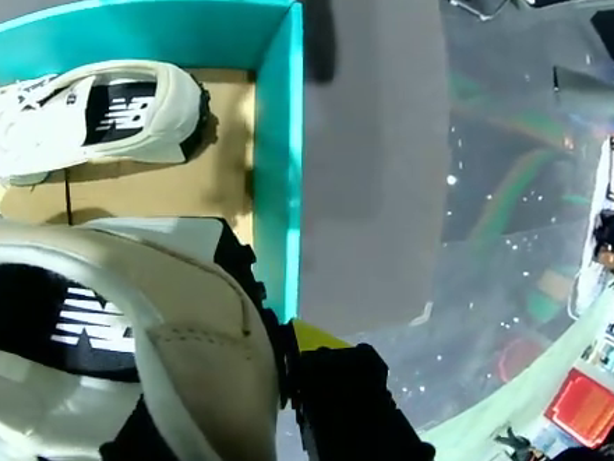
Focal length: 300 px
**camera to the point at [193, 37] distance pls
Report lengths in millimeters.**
186 millimeters

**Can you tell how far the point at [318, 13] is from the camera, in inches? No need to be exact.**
11 inches

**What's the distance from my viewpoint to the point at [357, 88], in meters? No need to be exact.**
0.33 meters

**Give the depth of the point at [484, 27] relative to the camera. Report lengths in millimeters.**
1234 millimeters

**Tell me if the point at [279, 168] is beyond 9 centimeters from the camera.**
Yes

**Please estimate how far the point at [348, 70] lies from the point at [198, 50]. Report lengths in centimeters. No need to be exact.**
18 centimeters

